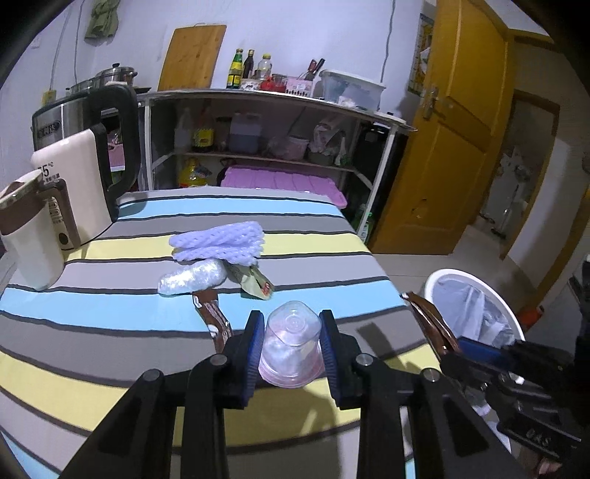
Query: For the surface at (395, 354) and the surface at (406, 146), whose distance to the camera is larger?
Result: surface at (406, 146)
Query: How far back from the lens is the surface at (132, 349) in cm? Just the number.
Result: 15.1
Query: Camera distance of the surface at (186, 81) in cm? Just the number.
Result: 81.3
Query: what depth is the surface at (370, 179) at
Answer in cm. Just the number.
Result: 105.3
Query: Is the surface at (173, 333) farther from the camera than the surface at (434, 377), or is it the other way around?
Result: surface at (173, 333)
